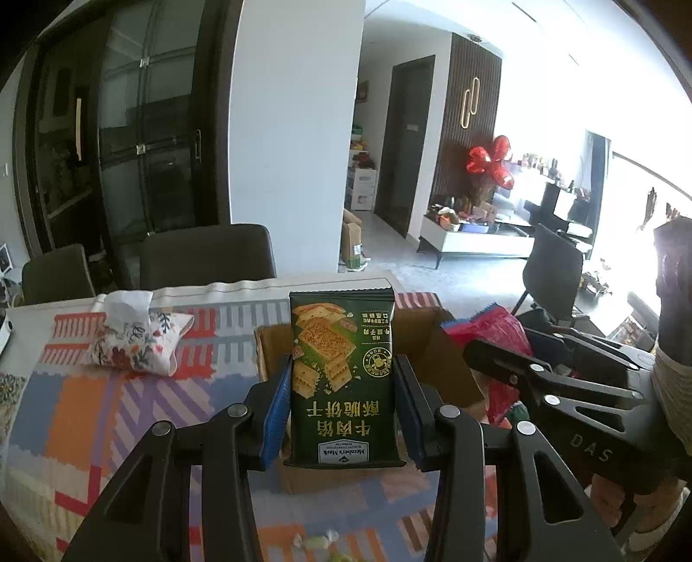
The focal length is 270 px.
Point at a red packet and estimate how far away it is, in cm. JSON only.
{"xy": [493, 324], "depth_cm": 14.4}
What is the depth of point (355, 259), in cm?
162.5
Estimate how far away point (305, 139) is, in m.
1.114
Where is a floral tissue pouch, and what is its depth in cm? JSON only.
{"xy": [142, 348], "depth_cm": 33.0}
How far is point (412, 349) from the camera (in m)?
0.359
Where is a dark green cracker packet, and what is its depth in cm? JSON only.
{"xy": [342, 397], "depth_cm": 10.2}
